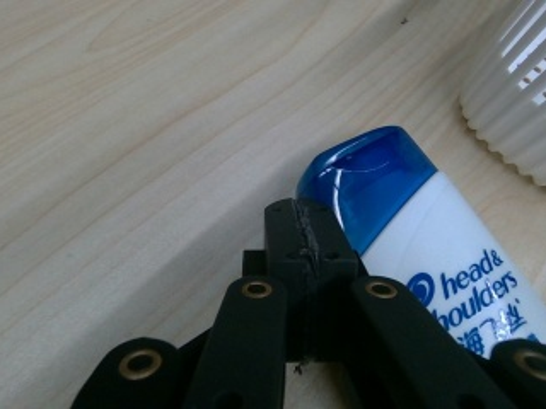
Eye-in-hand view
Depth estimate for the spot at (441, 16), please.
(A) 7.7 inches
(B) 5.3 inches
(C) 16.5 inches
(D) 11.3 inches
A
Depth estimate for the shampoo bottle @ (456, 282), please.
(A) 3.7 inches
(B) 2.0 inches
A
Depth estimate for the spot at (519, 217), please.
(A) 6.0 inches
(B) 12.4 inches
A
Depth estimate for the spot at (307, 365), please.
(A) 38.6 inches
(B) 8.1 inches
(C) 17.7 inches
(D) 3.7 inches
D
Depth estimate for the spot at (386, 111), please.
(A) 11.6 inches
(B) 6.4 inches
B
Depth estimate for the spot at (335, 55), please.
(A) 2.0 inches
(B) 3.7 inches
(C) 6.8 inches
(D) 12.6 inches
C
